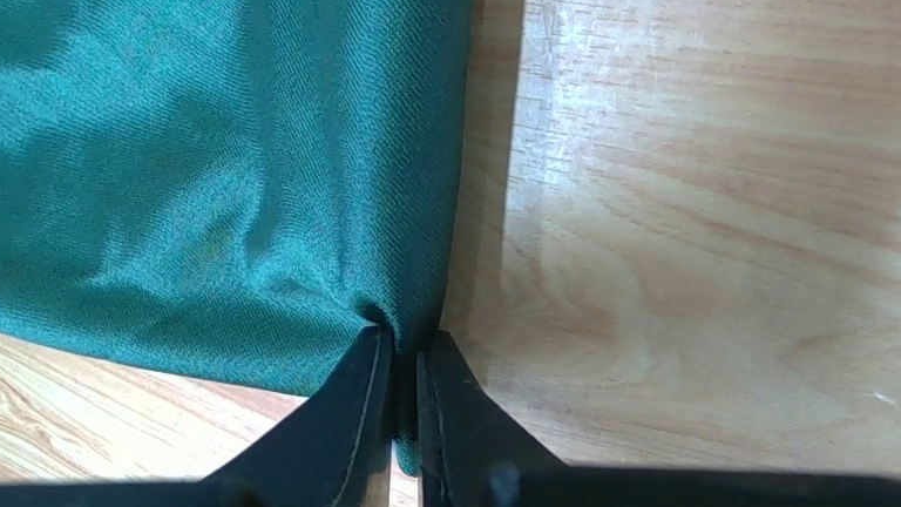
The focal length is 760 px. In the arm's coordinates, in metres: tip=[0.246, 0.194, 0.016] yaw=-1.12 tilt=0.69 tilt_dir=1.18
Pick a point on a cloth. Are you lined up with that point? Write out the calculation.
Cloth: at (128, 29)
Spot straight below the gripper: (407, 338)
Offset right in the picture ≈ -0.064 m
Offset up in the picture ≈ 0.058 m
Picture right, in the arm's axes = (cos(yaw), sin(yaw)) = (cos(-1.12), sin(-1.12)) = (0.436, -0.900)
Picture up, in the arm's axes = (-sin(yaw), cos(yaw)) = (0.900, 0.436)
Move = offset right × picture right + offset up × picture up = -0.064 × (0.436, -0.900) + 0.058 × (0.900, 0.436) = (0.024, 0.083) m
Goal = tip + move = (0.246, 0.194) + (0.024, 0.083) = (0.270, 0.277) m
Distance to move = √(0.024² + 0.083²) = 0.086 m
Lined up (within 0.02 m)? 0.086 ≥ 0.02, so no
